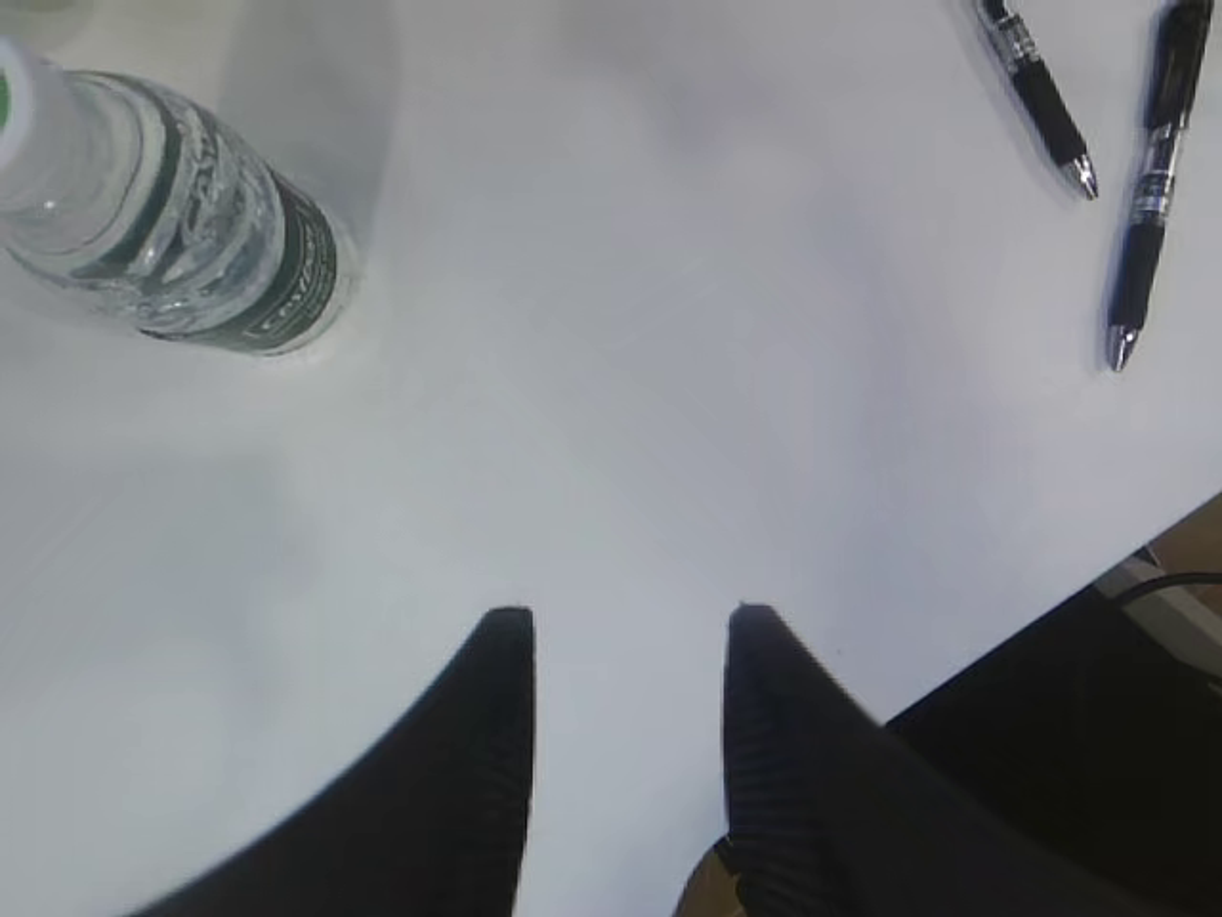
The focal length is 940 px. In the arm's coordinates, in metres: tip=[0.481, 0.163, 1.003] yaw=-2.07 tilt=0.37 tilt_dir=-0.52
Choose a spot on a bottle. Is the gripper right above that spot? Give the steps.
Bottle: at (172, 237)
Where the gripper would land: (615, 512)
Offset right in the picture ≈ -0.107 m
Offset up in the picture ≈ 0.076 m
Picture right, in the arm's axes = (cos(yaw), sin(yaw)) = (cos(-2.07), sin(-2.07)) = (-0.479, -0.878)
Picture up, in the arm's axes = (-sin(yaw), cos(yaw)) = (0.878, -0.479)
Move = offset right × picture right + offset up × picture up = -0.107 × (-0.479, -0.878) + 0.076 × (0.878, -0.479) = (0.118, 0.058) m
Goal = tip + move = (0.481, 0.163) + (0.118, 0.058) = (0.599, 0.221) m
Length of the move = √(0.118² + 0.058²) = 0.131 m
Lined up (within 0.02 m)? 0.131 ≥ 0.02, so no
